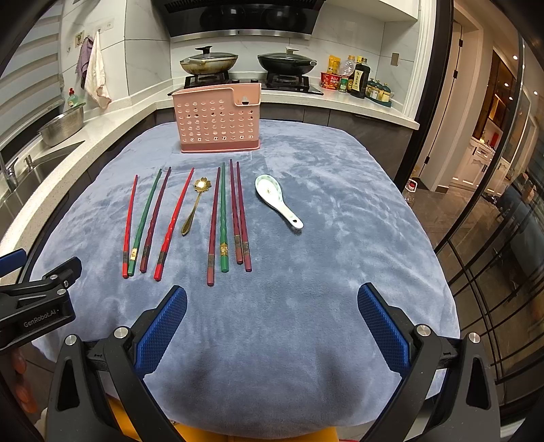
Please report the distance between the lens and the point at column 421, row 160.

about 75.6 inches

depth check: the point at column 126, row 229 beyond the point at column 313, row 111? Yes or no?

no

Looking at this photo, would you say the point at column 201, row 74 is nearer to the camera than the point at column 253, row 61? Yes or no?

yes

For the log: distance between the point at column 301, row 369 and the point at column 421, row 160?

about 102.8 inches

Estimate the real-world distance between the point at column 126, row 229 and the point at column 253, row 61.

about 52.9 inches

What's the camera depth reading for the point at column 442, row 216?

about 63.2 inches

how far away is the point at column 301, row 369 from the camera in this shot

about 6.3 inches

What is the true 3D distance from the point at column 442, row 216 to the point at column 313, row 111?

about 68.6 inches

